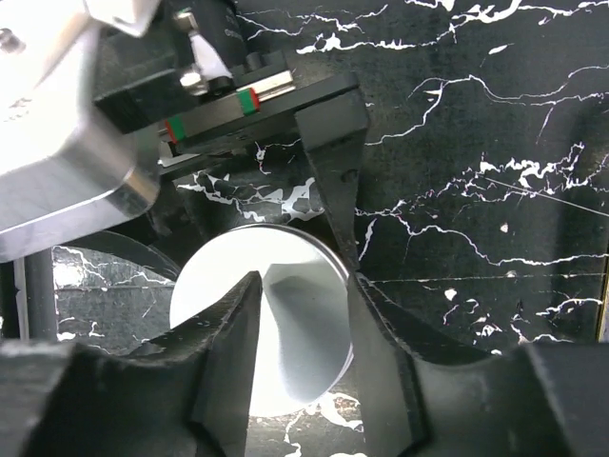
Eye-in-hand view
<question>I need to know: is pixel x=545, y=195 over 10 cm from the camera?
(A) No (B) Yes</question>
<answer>B</answer>
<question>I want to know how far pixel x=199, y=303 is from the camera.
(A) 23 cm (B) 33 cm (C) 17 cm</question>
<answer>C</answer>
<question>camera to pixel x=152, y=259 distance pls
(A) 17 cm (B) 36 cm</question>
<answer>A</answer>
